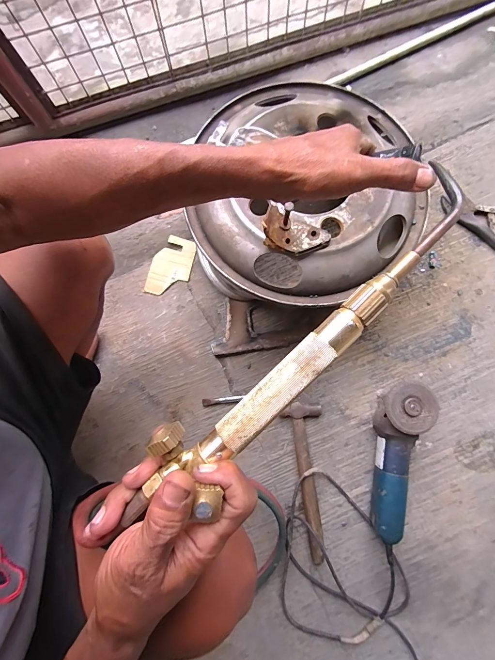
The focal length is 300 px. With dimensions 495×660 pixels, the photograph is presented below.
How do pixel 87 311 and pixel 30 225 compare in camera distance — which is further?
pixel 87 311

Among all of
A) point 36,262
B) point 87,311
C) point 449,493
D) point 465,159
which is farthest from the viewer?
point 465,159

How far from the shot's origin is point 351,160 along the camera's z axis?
245 millimetres

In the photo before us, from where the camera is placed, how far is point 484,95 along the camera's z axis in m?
0.759

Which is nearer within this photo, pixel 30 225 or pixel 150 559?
pixel 150 559

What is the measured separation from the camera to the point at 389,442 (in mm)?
553

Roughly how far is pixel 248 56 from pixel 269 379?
903 millimetres

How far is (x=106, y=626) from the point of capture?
7.26 inches

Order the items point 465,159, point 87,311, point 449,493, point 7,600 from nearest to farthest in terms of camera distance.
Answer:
point 7,600 → point 87,311 → point 449,493 → point 465,159

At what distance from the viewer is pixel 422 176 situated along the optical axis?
0.249 meters

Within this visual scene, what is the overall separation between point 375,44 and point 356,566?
4.141 ft

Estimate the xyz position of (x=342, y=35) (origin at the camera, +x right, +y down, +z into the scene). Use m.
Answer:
(0.250, -0.776, 0.779)

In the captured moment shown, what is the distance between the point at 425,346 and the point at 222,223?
0.509 meters

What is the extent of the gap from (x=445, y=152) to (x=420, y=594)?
38.71 inches

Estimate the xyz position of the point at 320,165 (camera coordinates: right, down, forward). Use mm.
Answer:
(60, -136, 244)

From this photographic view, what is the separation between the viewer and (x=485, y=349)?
64.5cm

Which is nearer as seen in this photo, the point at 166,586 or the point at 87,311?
the point at 166,586

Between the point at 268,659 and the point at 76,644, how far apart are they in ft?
1.692

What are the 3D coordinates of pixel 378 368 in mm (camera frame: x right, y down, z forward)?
(286, 83, 644)

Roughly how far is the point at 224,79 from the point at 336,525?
3.573 ft

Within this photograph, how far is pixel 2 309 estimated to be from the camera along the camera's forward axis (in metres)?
0.343

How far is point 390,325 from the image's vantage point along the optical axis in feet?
2.159

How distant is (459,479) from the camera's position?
598mm
